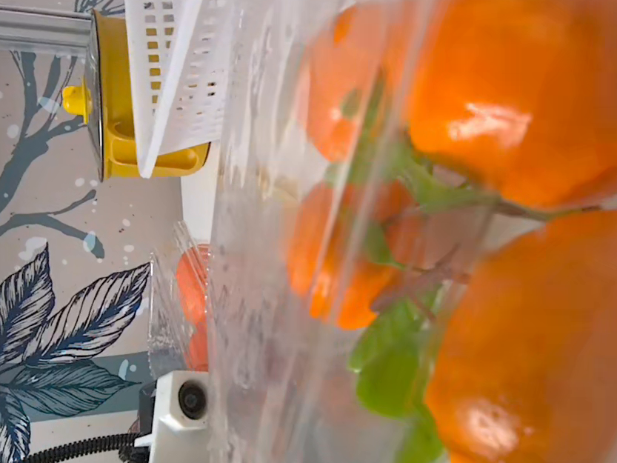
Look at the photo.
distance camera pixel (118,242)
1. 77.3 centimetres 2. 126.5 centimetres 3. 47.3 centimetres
1.
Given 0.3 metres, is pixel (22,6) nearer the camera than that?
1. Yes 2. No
2.
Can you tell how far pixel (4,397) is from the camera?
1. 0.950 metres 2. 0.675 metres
2.
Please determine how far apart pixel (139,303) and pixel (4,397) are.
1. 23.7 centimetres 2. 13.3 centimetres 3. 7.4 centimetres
1.
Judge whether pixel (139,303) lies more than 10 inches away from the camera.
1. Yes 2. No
1.
